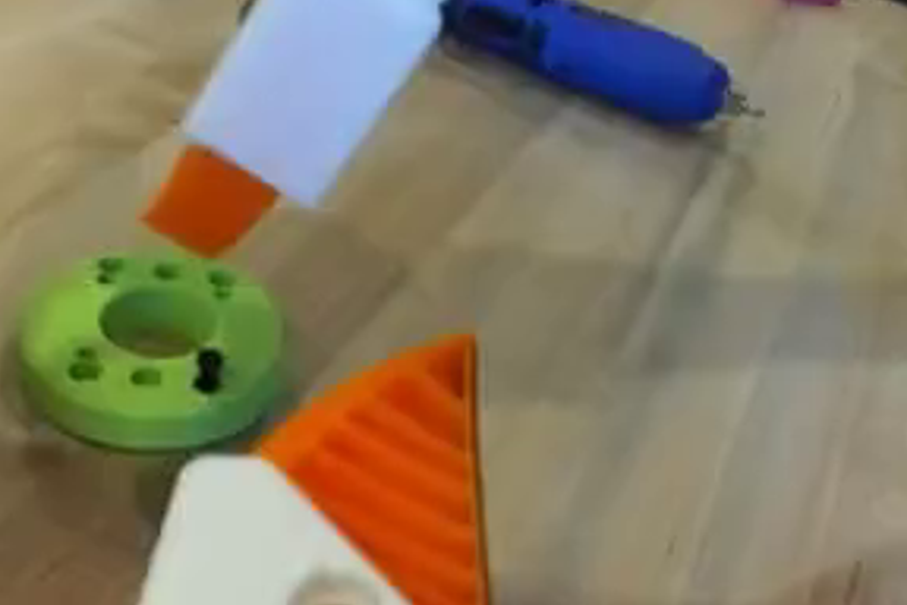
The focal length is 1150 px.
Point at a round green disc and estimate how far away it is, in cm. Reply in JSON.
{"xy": [149, 332], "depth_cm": 40.7}
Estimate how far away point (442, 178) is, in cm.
54.4
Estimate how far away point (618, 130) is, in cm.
62.4
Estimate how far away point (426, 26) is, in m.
0.273
